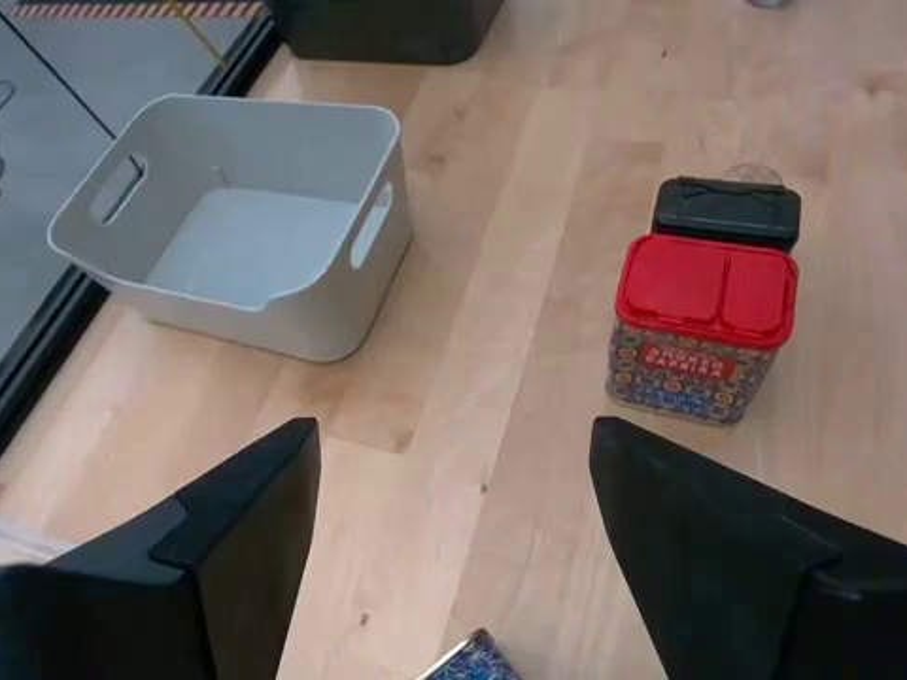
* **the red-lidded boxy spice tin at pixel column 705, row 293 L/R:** right
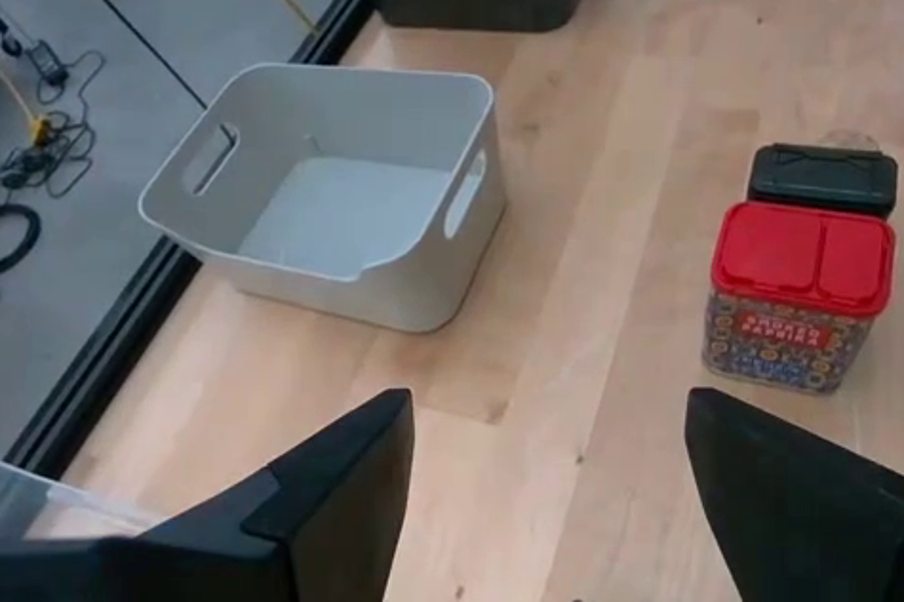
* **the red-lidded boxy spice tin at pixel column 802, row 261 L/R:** right
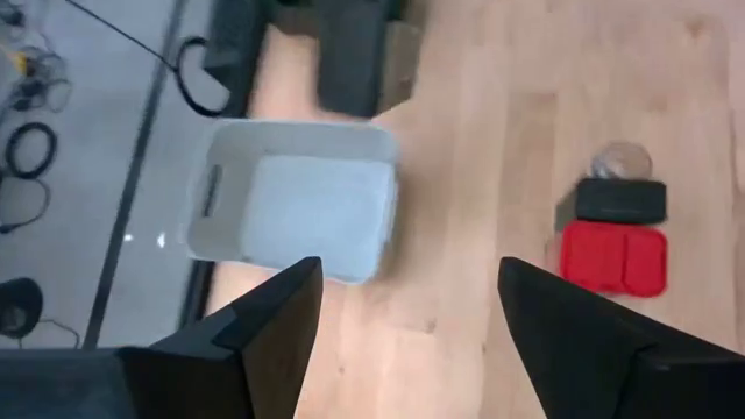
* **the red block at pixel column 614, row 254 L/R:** right
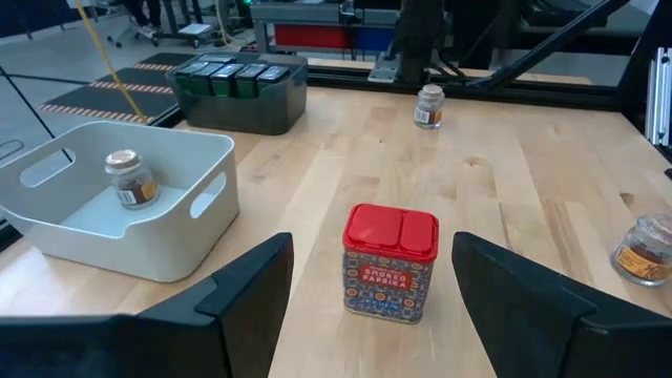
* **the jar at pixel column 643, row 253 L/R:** right
